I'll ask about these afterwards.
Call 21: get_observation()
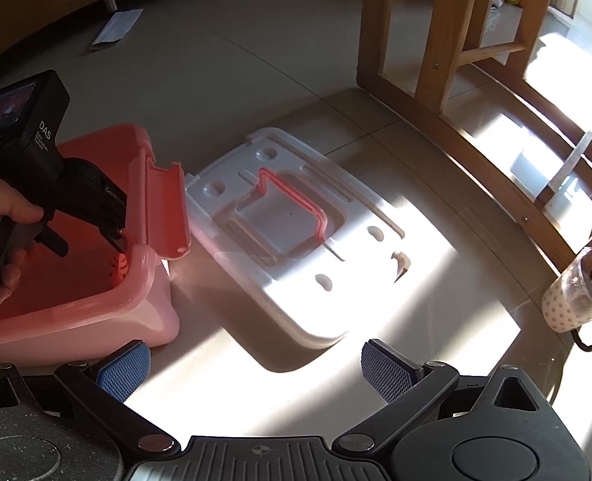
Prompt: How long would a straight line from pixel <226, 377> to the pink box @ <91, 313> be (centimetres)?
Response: 17.0 centimetres

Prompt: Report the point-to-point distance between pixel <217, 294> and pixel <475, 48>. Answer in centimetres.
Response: 54.8 centimetres

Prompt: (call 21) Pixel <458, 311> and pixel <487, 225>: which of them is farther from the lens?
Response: pixel <487, 225>

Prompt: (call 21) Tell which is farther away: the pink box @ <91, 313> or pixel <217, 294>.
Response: pixel <217, 294>

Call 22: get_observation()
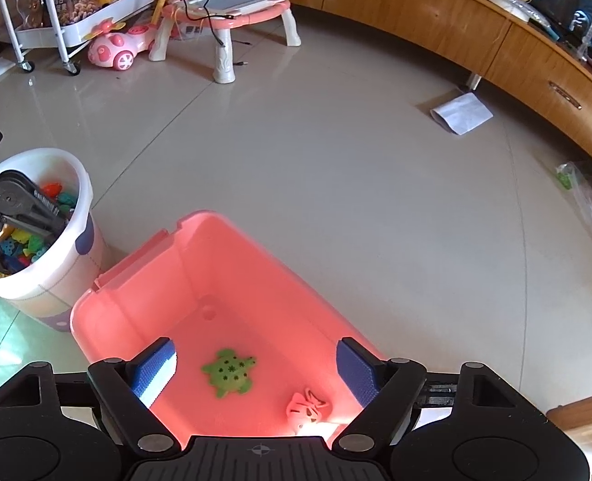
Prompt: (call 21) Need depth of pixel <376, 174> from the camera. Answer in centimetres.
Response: 46.1 centimetres

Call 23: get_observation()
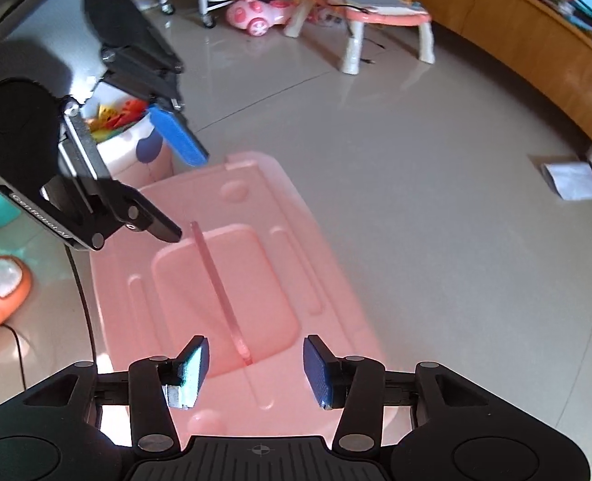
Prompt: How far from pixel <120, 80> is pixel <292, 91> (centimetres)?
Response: 58.8 centimetres

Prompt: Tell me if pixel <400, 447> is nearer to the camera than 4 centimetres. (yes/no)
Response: no

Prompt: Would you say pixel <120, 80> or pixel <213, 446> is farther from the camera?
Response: pixel <120, 80>

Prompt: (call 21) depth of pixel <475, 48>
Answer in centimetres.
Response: 44.2 centimetres

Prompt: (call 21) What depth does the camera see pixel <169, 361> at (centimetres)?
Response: 32.0 centimetres

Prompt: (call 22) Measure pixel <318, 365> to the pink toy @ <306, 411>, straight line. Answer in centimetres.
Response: 6.5 centimetres

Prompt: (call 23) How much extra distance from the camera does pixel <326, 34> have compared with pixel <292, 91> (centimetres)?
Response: 17.1 centimetres

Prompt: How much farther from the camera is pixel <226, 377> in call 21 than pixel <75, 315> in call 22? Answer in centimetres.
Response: 6.0 centimetres

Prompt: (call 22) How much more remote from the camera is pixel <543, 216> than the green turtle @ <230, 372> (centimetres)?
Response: 32.5 centimetres

